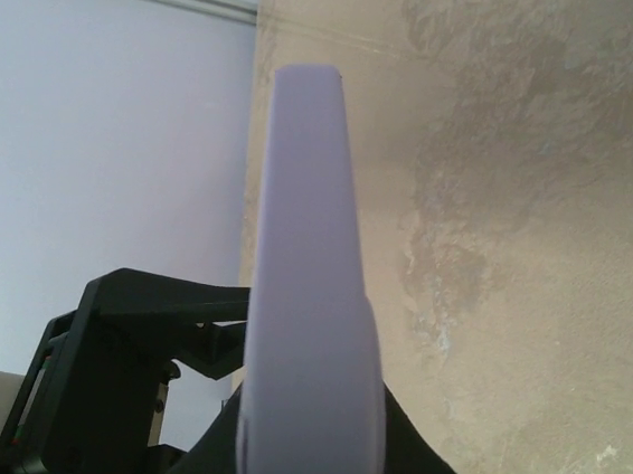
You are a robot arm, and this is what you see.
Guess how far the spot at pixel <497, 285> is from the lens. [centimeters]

26.2

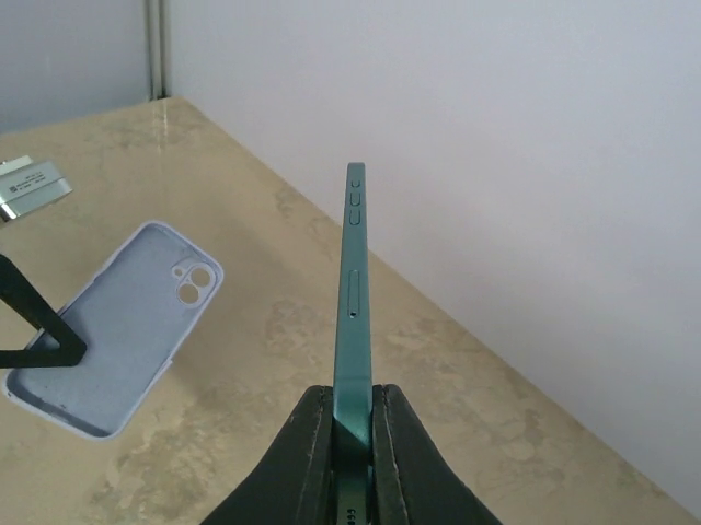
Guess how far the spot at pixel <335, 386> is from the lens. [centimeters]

8.4

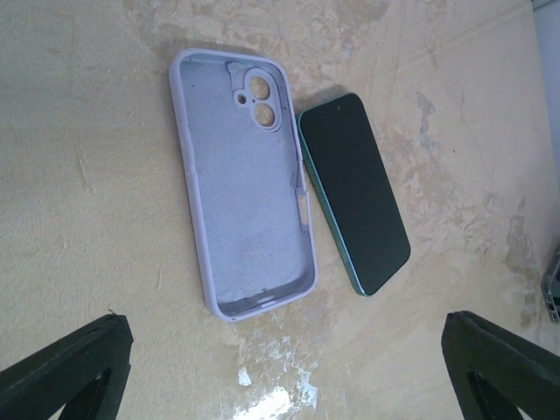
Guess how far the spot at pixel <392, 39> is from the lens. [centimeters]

31.4

